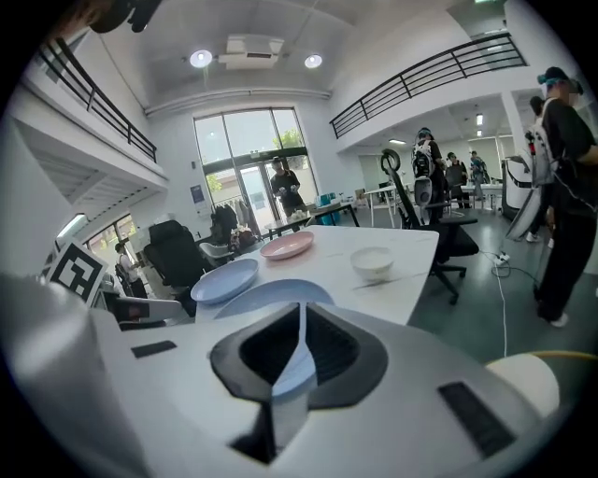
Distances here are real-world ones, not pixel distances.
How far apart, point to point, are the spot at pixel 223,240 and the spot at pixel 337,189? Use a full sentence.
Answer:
The spot at pixel 223,240 and the spot at pixel 337,189 sit about 13.4 feet from each other.
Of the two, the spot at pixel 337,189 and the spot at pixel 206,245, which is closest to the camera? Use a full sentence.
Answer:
In this photo, of the spot at pixel 337,189 and the spot at pixel 206,245, the one closer to the camera is the spot at pixel 206,245.
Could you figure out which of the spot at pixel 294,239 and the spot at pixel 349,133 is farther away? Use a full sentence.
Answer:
Depth comparison of the spot at pixel 294,239 and the spot at pixel 349,133: the farther is the spot at pixel 349,133.
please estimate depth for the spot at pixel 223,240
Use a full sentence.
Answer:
The camera sees the spot at pixel 223,240 at a depth of 11.2 feet.
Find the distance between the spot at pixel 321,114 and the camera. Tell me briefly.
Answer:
The spot at pixel 321,114 sits 14.3 feet from the camera.
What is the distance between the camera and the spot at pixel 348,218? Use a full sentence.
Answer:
The camera depth at the spot at pixel 348,218 is 13.3 feet.
